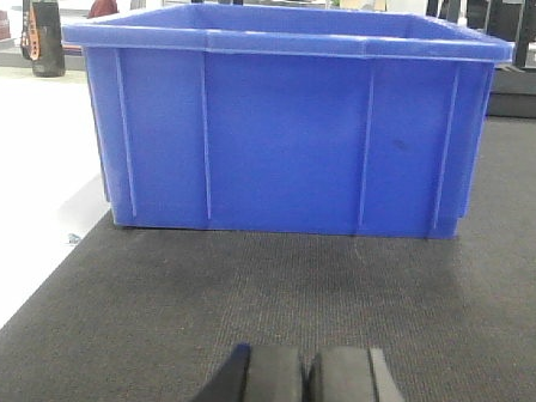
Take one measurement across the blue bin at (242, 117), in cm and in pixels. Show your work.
True span: about 31.7 cm
Edge pixels: (95, 112), (480, 127)
Apparent span = sqrt((480 - 95)^2 + (127 - 112)^2) = 385 px
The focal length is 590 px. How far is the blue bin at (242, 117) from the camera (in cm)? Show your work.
Depth = focal length * true span / apparent span = 590 * 31.7 / 385 = 48.6 cm
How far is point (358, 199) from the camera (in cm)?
51.6
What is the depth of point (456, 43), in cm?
45.2
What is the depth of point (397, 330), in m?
0.39
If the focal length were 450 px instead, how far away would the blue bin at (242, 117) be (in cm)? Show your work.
Depth = focal length * true span / apparent span = 450 * 31.7 / 385 = 37.1 cm
